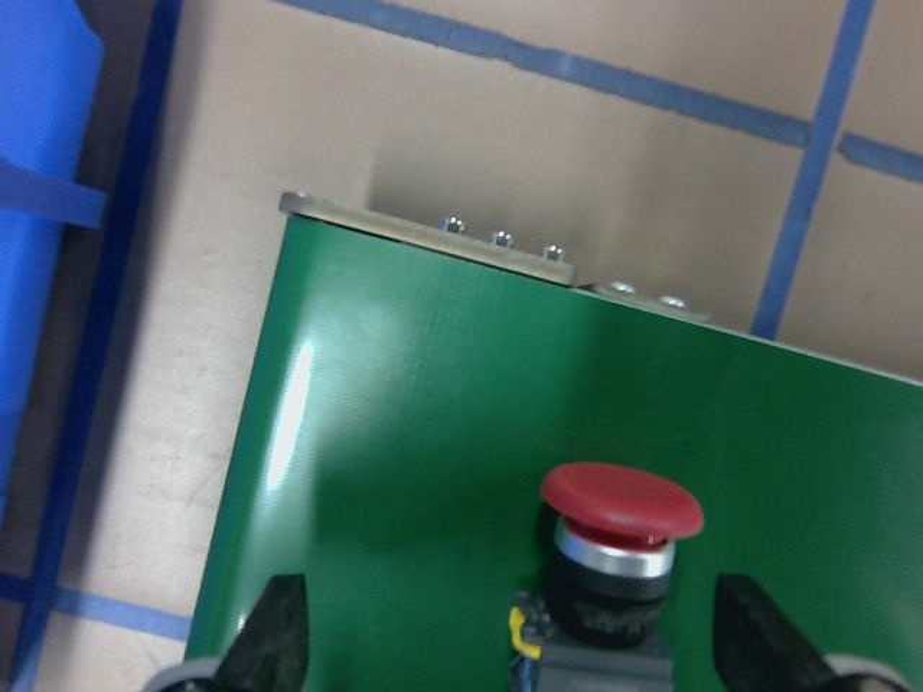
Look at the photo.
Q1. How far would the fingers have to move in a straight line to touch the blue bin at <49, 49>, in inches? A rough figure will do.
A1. The fingertips are 8 inches from the blue bin at <49, 49>.

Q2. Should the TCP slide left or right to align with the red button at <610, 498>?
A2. The answer is right.

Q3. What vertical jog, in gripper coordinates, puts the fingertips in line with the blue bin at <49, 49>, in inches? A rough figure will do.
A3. The gripper's vertical error to the blue bin at <49, 49>, expressed in its own frame, is 6 inches up.

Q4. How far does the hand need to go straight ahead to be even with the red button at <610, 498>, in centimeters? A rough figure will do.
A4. 1 centimeter forward.

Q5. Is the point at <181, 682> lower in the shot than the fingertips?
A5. Yes.

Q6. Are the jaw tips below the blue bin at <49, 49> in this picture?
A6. Yes.

